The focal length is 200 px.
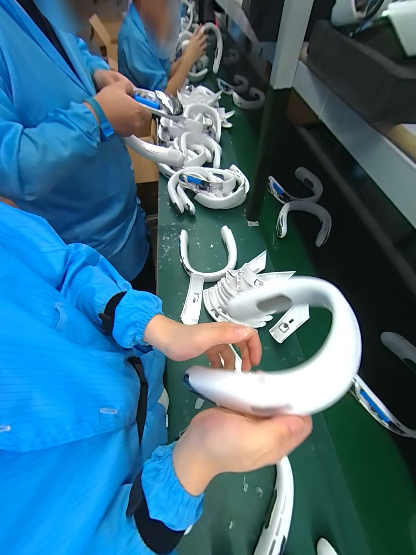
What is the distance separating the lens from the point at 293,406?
0.588ft

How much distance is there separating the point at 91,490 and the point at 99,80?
0.803m

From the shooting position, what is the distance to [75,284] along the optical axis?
285mm

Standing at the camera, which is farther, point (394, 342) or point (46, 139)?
point (394, 342)

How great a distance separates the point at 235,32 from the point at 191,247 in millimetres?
2072

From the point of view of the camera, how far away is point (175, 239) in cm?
75.5

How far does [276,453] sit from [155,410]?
229 millimetres

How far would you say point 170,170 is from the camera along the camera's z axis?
0.906 meters

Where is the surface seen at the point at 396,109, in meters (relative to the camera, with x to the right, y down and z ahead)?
(0.213, -0.190, 0.228)

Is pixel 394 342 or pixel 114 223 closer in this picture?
pixel 394 342

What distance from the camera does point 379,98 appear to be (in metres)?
0.238

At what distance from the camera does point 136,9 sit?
3.503 ft

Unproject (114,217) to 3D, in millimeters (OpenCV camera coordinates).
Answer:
(-306, -195, 661)

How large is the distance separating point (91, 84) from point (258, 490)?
100.0 centimetres

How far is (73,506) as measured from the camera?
175mm

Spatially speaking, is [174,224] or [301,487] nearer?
[301,487]

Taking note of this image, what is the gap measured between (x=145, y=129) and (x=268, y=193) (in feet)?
2.358

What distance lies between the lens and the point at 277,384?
0.620ft

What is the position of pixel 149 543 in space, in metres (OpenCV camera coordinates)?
(-0.049, 0.220, 0.167)

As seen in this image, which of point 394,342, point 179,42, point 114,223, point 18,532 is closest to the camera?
point 18,532

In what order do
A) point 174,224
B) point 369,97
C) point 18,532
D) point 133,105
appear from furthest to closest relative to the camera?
1. point 174,224
2. point 133,105
3. point 369,97
4. point 18,532

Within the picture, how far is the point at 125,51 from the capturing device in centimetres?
113.3

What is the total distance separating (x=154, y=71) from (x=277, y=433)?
167.5 centimetres
